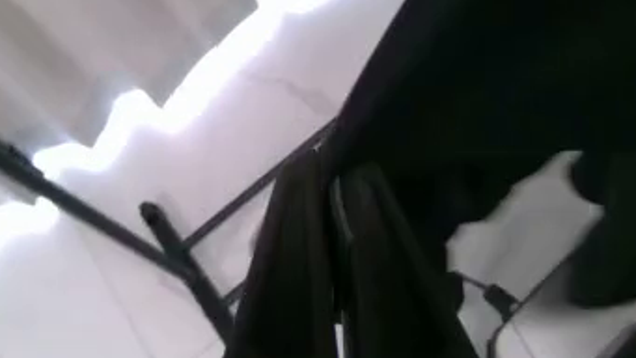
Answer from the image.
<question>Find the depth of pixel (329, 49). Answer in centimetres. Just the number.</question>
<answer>122.4</answer>
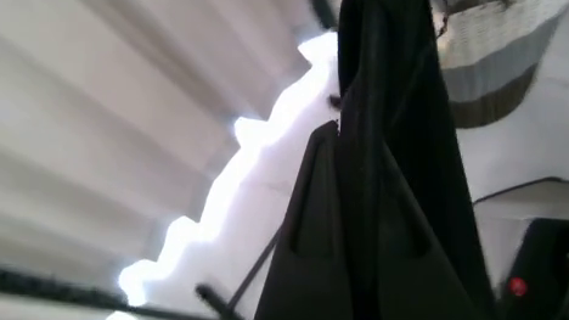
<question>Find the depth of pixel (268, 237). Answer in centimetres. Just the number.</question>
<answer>117.8</answer>
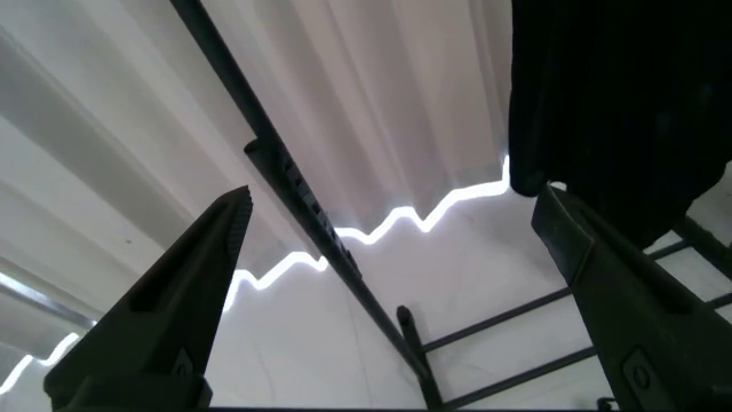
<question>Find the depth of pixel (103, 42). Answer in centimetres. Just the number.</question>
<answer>75.1</answer>
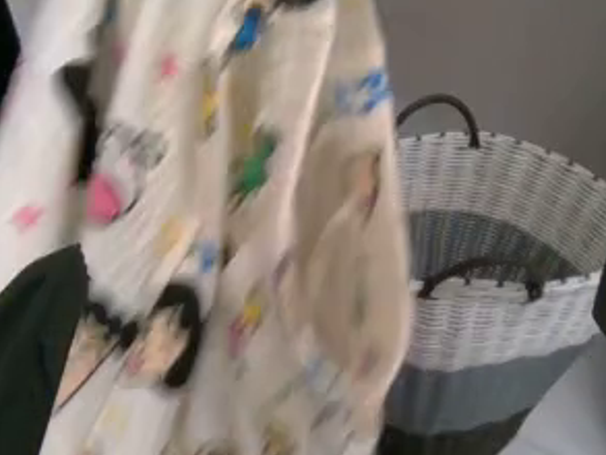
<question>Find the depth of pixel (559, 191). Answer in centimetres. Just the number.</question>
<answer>100.8</answer>
